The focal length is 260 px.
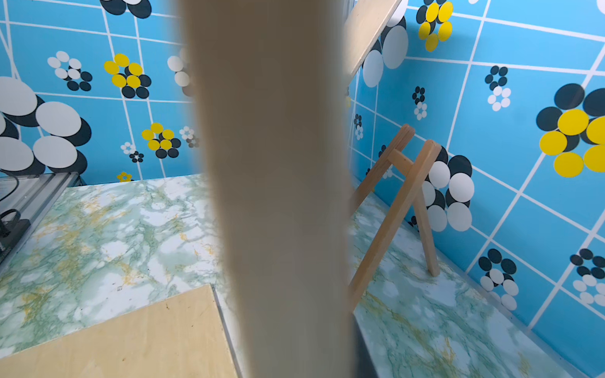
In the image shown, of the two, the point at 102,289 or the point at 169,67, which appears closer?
the point at 102,289

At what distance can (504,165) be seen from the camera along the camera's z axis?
406 mm

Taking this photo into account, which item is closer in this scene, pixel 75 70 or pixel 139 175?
pixel 75 70

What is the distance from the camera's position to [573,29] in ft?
1.003

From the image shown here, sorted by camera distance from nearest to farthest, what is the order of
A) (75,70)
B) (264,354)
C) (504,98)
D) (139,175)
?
(264,354)
(504,98)
(75,70)
(139,175)

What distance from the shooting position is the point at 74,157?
67.1 centimetres

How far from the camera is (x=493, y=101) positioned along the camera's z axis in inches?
16.02

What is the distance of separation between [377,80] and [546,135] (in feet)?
1.297

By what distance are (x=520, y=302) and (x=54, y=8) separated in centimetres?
101.4

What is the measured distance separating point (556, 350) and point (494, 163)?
0.899 feet

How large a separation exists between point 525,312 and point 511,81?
1.132 ft

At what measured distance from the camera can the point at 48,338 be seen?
13.47 inches

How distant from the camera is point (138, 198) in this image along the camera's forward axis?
60.6 centimetres

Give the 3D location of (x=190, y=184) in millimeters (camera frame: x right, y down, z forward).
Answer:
(-281, -12, 678)

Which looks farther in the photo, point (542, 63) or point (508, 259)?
point (508, 259)

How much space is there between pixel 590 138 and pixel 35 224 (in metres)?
0.889

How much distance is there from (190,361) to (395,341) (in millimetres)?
268

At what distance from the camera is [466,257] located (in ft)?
1.594

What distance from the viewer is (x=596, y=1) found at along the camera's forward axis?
28.4cm

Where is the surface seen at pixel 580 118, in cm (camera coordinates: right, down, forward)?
(36.6, -8.6, 31.3)

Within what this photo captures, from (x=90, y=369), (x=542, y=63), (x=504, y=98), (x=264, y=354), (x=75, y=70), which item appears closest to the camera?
(x=264, y=354)

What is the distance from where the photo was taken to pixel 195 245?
0.495m

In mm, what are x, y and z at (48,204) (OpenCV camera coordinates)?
(-513, 28, 563)
